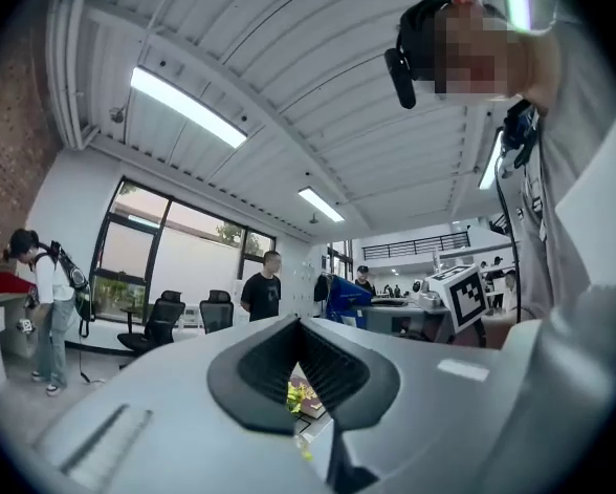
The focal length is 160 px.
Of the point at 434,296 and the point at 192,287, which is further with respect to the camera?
the point at 192,287

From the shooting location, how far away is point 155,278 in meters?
1.88

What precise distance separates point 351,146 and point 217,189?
239.3cm

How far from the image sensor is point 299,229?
4.56 meters

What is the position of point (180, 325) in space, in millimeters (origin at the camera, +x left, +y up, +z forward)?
(1996, -1296, 1947)

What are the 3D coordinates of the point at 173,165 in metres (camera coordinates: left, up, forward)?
(2.126, 1.289, 1.822)

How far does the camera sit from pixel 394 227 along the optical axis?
370.9cm

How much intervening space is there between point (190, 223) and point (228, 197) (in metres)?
0.90

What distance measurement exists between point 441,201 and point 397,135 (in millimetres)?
2201

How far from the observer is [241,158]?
1908mm

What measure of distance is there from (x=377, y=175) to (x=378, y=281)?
4.88 m

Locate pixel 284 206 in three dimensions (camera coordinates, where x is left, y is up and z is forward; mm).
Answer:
(496, 870, 3257)

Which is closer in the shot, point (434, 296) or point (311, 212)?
point (434, 296)

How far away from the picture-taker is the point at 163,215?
2043 millimetres

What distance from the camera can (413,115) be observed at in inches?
47.63

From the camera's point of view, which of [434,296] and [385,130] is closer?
[434,296]

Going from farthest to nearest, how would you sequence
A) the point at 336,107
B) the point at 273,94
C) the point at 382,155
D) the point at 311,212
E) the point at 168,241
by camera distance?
the point at 311,212
the point at 168,241
the point at 382,155
the point at 336,107
the point at 273,94

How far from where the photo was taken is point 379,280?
6.06 metres

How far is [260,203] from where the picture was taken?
315.5cm

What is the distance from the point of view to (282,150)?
1.81m

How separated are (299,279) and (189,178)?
3.07 metres

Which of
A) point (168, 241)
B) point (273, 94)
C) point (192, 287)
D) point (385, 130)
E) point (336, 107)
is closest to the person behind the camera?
point (273, 94)

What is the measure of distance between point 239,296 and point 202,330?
895 mm
